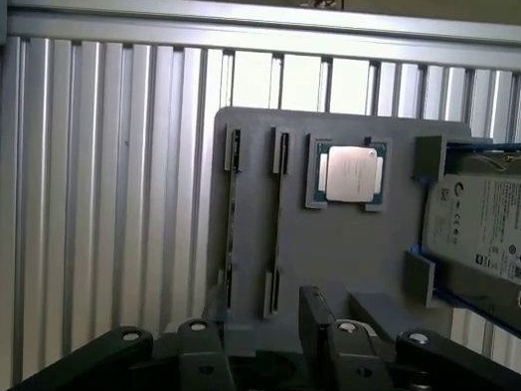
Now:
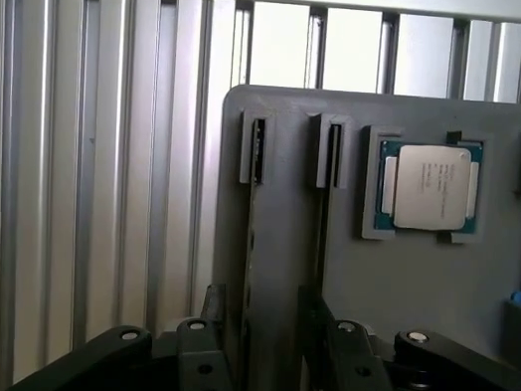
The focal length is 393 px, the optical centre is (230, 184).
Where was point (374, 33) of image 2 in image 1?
[315, 70]
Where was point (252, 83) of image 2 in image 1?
[233, 105]
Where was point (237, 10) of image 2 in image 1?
[224, 56]
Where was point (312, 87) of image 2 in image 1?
[275, 107]
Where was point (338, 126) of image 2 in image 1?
[286, 134]
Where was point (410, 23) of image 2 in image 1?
[339, 64]
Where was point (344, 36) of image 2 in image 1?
[295, 73]
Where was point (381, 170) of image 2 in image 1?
[317, 162]
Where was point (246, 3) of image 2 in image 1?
[230, 51]
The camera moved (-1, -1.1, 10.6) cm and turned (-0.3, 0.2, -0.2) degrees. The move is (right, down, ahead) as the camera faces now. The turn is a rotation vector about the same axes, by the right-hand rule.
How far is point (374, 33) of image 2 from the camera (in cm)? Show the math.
Same point in image 1: (315, 70)
Lens distortion: small
With the camera's turn undone = (315, 70) rotated by (0.3, -0.2, 0.2) degrees = (314, 68)
Shift in x = 314 − 374 = -60 px
Pixels from centre = 314 − 230 = 84 px
Depth = (focal length × move right − pixels from centre × move ahead) ÷ shift = (393 × (-1) − 84 × 10.6) ÷ (-60) = (-393 − 890.4) ÷ (-60) = -1283.4 ÷ (-60) = 21.4 cm
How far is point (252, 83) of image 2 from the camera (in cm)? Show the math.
Same point in image 1: (233, 105)
Lens distortion: small
With the camera's turn undone = (233, 105) rotated by (0.3, -0.2, 0.2) degrees = (232, 103)
Shift in x = 232 − 252 = -20 px
Pixels from centre = 232 − 230 = 2 px
Depth = (focal length × move right − pixels from centre × move ahead) ÷ shift = (393 × (-1) − 2 × 10.6) ÷ (-20) = (-393 − 21.2) ÷ (-20) = -414.2 ÷ (-20) = 20.7 cm
